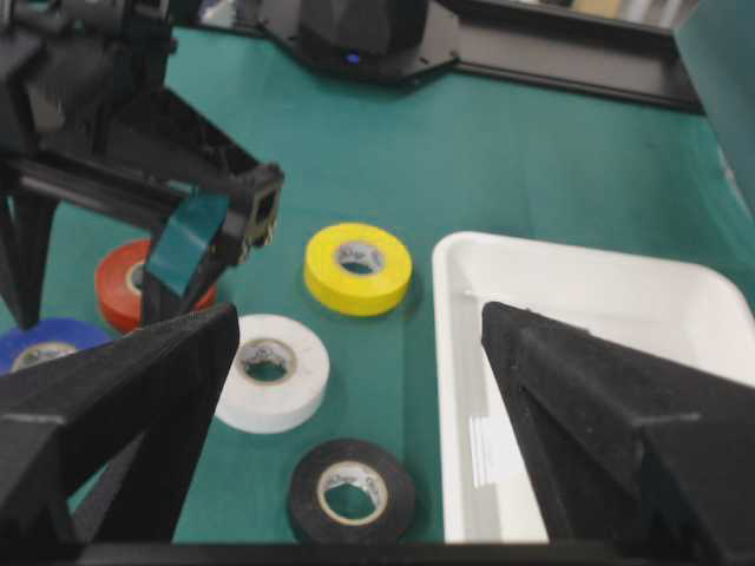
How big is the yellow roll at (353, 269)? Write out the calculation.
Physical size ≈ 7.1 cm
Opposite edges: (304, 269), (411, 269)
Size in pixels = 411 − 304 = 107 px
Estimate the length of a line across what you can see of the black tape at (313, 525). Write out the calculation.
Physical size ≈ 6.4 cm
Opposite edges: (289, 491), (414, 491)
Size in pixels = 414 − 289 = 125 px
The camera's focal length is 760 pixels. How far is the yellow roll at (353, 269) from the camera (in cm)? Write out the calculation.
Distance = focal length × physical size / size in pixels = 760 × 7.1 / 107 = 50.4 cm
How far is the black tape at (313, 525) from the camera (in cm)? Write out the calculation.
Distance = focal length × physical size / size in pixels = 760 × 6.4 / 125 = 38.9 cm
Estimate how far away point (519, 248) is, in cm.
51.6
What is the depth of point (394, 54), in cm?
72.3
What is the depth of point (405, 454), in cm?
43.2
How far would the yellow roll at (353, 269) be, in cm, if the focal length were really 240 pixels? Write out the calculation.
Distance = focal length × physical size / size in pixels = 240 × 7.1 / 107 = 15.9 cm
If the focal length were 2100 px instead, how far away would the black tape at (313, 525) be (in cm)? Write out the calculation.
Distance = focal length × physical size / size in pixels = 2100 × 6.4 / 125 = 107.5 cm
